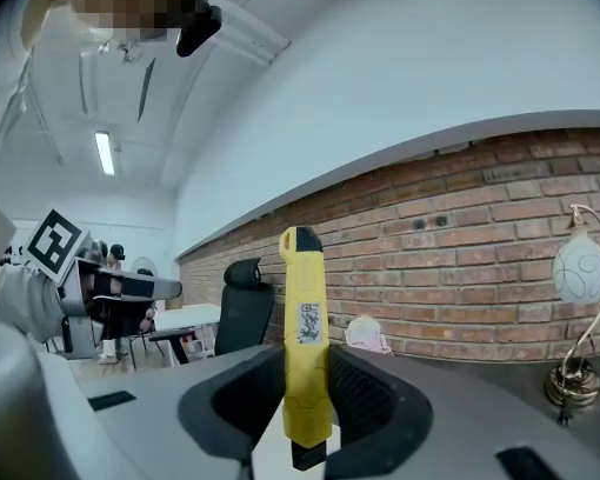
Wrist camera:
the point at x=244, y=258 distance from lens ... 1.30 meters
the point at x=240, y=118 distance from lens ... 1.36 meters
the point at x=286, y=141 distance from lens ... 0.84 meters
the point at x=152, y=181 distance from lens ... 3.28 meters
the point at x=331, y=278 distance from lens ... 0.73 meters
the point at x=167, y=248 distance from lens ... 3.36 meters
